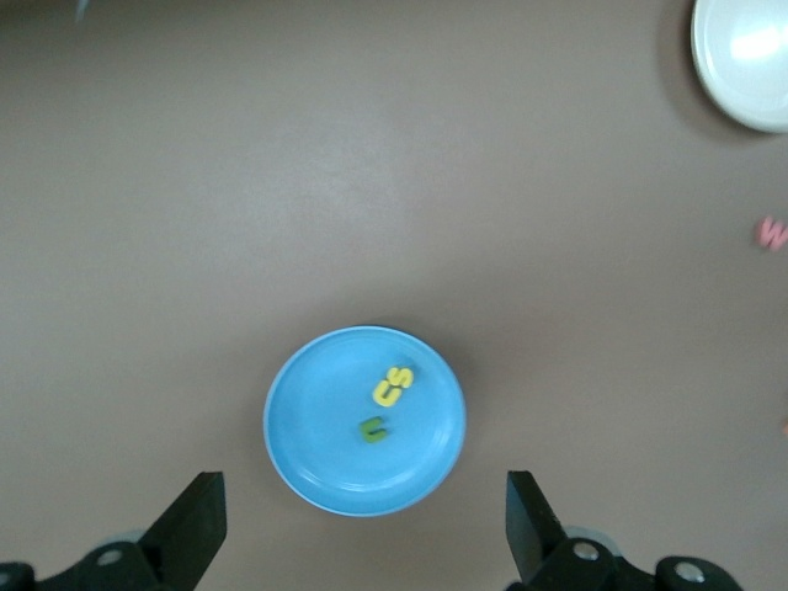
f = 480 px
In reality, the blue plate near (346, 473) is 19.9 cm wide.
